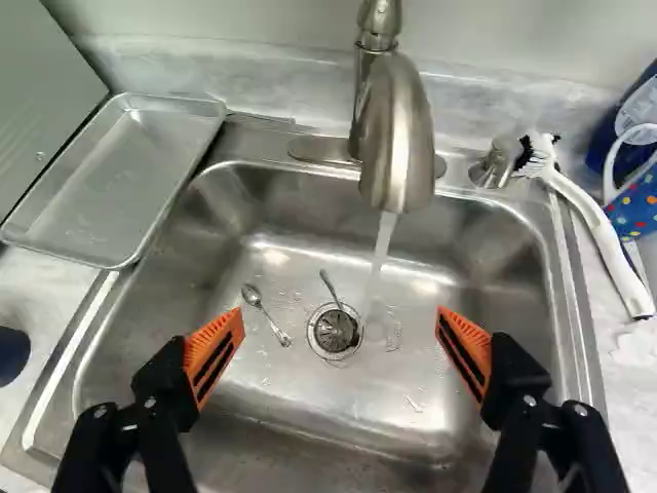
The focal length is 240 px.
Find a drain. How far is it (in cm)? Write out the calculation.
Location: (334, 331)
Edges: (328, 303), (339, 359)
Span in the image = sqrt((339 - 328)^2 + (359 - 303)^2) = 57 px
Actual span ≈ 11.0 cm
Distance = focal length * actual span / span in the image = 240 * 11.0 / 57 = 46.3 cm
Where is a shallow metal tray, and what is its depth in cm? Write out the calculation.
Location: (97, 205)
Edges: (59, 256), (178, 98)
Span in the image = sqrt((178 - 59)^2 + (256 - 98)^2) = 198 px
Actual span ≈ 32.2 cm
Distance = focal length * actual span / span in the image = 240 * 32.2 / 198 = 39.0 cm
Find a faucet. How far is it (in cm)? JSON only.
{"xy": [391, 134], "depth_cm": 15.2}
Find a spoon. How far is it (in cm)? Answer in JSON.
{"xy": [252, 295], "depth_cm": 51.2}
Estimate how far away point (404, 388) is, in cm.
44.7
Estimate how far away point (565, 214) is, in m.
0.343
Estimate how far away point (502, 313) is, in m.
0.391
